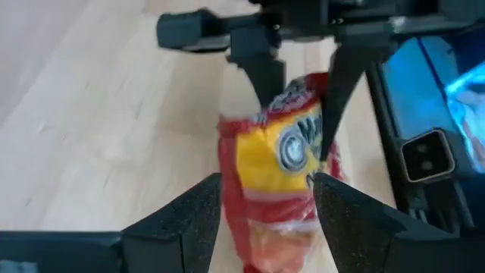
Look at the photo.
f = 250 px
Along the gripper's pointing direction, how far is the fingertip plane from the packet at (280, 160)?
0.9 cm
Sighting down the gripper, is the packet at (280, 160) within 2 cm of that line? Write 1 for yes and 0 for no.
1
